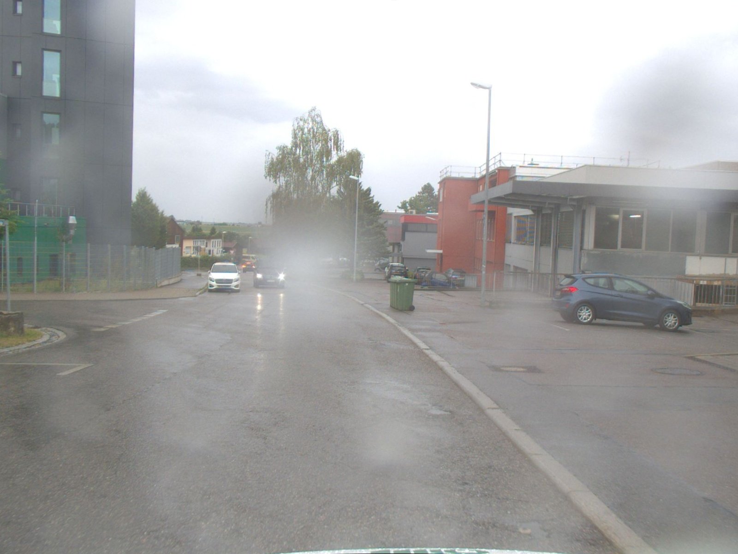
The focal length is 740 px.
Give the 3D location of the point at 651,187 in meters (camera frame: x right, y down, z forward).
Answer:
(12.33, -3.70, 32.12)

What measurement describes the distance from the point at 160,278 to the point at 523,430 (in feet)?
129

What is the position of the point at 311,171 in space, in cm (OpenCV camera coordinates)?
(-508, -883, 6544)

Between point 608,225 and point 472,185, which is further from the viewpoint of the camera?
point 472,185

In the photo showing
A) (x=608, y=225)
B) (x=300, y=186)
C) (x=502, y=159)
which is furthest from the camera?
(x=300, y=186)

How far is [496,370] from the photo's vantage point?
11.0m

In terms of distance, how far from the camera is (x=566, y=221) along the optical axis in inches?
1538

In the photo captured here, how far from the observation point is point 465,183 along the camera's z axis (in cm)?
7000

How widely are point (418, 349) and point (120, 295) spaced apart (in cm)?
2377

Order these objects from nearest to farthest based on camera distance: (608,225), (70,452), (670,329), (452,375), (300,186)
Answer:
(70,452), (452,375), (670,329), (608,225), (300,186)

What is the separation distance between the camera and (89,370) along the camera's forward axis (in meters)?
11.2

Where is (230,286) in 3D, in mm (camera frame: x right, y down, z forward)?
(-7698, 493, 41608)

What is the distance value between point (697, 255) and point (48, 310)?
1118 inches

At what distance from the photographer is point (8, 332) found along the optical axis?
15.9 meters

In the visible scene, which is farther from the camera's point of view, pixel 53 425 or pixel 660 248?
pixel 660 248

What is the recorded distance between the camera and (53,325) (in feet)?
64.1

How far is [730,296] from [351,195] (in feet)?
124

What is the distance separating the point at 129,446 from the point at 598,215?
3200 cm

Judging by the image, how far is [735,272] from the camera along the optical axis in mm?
35295

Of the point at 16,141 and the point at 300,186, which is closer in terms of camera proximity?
the point at 16,141

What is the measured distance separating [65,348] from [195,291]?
88.8 feet

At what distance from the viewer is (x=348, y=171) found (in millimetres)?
63671

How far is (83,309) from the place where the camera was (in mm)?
25742
